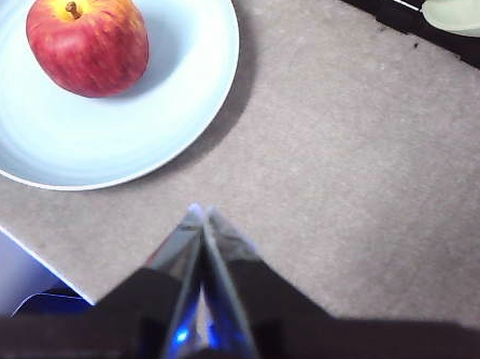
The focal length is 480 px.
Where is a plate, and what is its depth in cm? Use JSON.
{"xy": [174, 88], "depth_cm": 33.0}
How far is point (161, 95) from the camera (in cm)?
33.0
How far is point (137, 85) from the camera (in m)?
0.336
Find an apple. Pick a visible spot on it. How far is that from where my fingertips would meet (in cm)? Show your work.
Where the fingertips would meet: at (202, 223), depth ≈ 13.4 cm
Apple: at (88, 34), depth ≈ 27.2 cm
Ahead = object depth − fingertip depth = 27.2 − 13.4 = 13.8 cm
Right of the fingertips ≈ -6.4 cm
Down from the fingertips ≈ -7.9 cm
Total distance = √(ahead² + right² + down²) = √(13.8² + (-6.4)² + (-7.9)²) = 17.1 cm
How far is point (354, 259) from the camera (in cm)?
27.9
